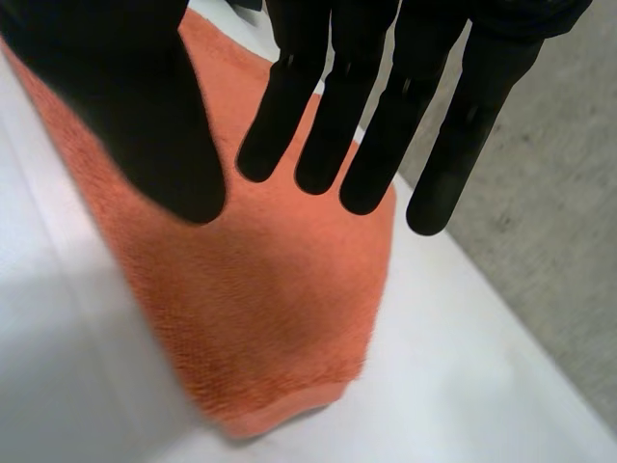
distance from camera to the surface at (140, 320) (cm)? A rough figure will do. about 15 centimetres
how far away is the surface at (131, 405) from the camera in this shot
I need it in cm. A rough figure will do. about 13 centimetres
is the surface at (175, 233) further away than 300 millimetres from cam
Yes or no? no
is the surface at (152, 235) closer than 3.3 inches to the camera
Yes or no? no
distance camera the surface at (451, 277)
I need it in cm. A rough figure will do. about 45 centimetres
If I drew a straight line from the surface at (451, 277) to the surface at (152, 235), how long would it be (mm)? about 375 millimetres
